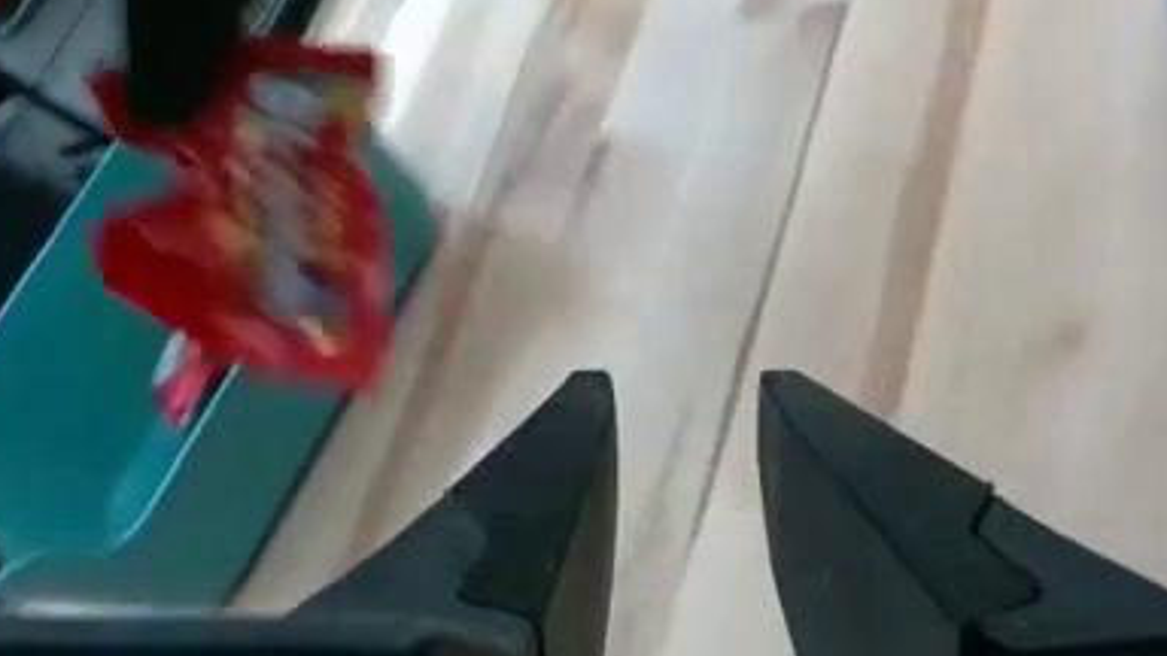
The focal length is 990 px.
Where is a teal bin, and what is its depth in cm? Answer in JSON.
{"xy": [80, 505], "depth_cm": 40.0}
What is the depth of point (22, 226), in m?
2.400
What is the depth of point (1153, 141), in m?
0.216
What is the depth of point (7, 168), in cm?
251.8
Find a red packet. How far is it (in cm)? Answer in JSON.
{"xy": [247, 259], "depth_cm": 20.4}
